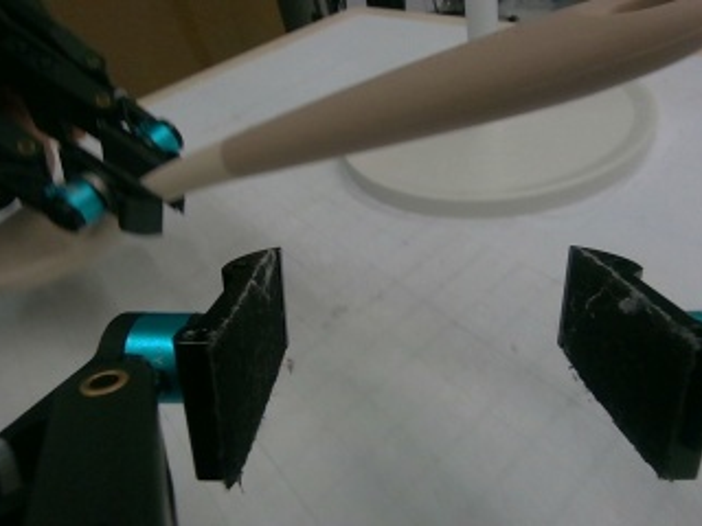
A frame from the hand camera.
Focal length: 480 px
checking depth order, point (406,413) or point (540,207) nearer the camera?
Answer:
point (406,413)
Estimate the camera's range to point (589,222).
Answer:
24.0cm
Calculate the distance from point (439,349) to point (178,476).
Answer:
11.7cm
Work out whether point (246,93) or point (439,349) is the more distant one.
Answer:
point (246,93)
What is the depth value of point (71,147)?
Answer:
18.6cm
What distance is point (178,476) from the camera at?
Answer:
19.1cm
